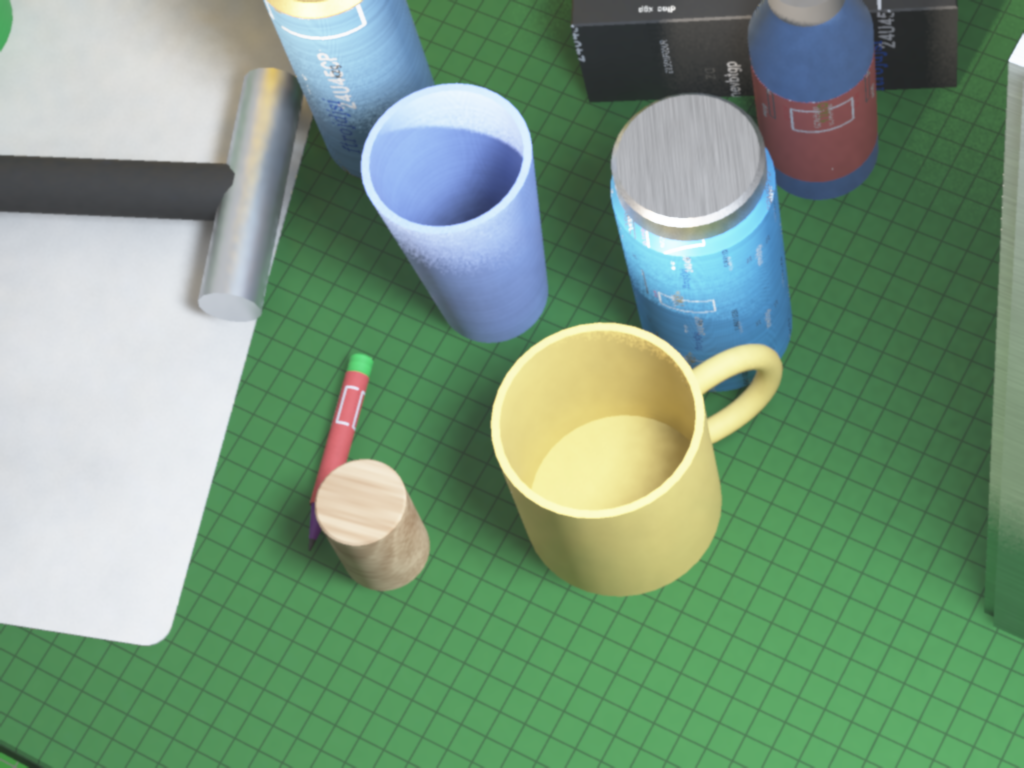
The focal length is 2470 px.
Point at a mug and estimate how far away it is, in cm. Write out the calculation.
Position in the image: (618, 448)
Edge pixels: (498, 391), (720, 487)
Span in pixels = √((720 − 498)² + (487 − 391)²) = 242 px
Real span ≈ 9.7 cm
Depth = focal length × real span ÷ span in pixels = 2470 × 9.7 ÷ 242 = 99.0 cm
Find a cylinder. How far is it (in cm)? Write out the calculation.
Position in the image: (372, 524)
Edge pixels: (332, 545), (413, 504)
Span in pixels = √((413 − 332)² + (545 − 504)²) = 91 px
Real span ≈ 3.5 cm
Depth = focal length × real span ÷ span in pixels = 2470 × 3.5 ÷ 91 = 95.0 cm
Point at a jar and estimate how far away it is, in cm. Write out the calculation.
Position in the image: (702, 229)
Edge pixels: (621, 239), (780, 220)
Span in pixels = √((780 − 621)² + (239 − 220)²) = 160 px
Real span ≈ 5.9 cm
Depth = focal length × real span ÷ span in pixels = 2470 × 5.9 ÷ 160 = 91.1 cm
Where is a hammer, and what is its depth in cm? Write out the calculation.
Position in the image: (188, 192)
Edge pixels: (58, 157), (282, 200)
Span in pixels = √((282 − 58)² + (200 − 157)²) = 228 px
Real span ≈ 10.4 cm
Depth = focal length × real span ÷ span in pixels = 2470 × 10.4 ÷ 228 = 112.7 cm
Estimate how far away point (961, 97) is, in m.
1.041
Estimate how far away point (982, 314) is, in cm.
99.7
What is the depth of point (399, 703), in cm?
96.4
